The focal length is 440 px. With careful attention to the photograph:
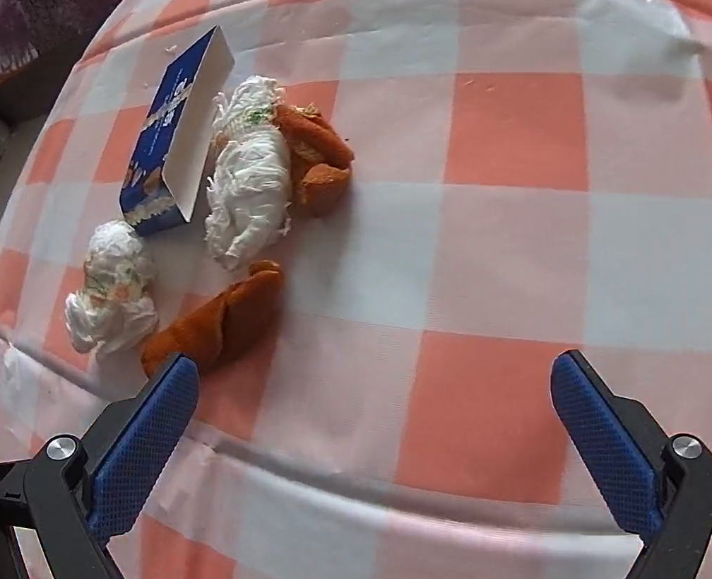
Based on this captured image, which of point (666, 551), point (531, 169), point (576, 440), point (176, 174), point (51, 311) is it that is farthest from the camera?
point (51, 311)

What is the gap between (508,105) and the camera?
159mm

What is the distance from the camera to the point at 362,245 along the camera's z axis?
0.167 metres

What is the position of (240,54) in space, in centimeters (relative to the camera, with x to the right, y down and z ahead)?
(-6.8, -13.2, 21.8)

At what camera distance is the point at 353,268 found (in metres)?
0.166

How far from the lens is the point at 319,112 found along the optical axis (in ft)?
0.582

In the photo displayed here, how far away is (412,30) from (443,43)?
0.019 meters

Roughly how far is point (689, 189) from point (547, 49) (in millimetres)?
86

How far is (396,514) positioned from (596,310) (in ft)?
0.320

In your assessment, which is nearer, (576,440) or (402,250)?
(576,440)

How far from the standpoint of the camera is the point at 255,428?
162 mm

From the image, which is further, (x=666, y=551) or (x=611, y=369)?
(x=611, y=369)

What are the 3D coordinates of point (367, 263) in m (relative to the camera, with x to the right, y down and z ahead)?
(0.004, -0.010, 0.165)

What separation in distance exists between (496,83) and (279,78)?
0.367 feet

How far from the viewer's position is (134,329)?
0.182 m

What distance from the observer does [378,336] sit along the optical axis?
0.513 feet

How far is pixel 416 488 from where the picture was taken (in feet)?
0.452

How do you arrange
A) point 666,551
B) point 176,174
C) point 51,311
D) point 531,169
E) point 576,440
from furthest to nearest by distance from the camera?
point 51,311, point 176,174, point 531,169, point 576,440, point 666,551

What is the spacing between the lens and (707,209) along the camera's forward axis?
4.75 inches

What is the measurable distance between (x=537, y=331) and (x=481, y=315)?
0.80 inches

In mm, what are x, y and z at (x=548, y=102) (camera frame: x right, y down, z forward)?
(78, -74, 153)

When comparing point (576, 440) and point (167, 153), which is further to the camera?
point (167, 153)

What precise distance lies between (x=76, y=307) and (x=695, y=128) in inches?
10.92
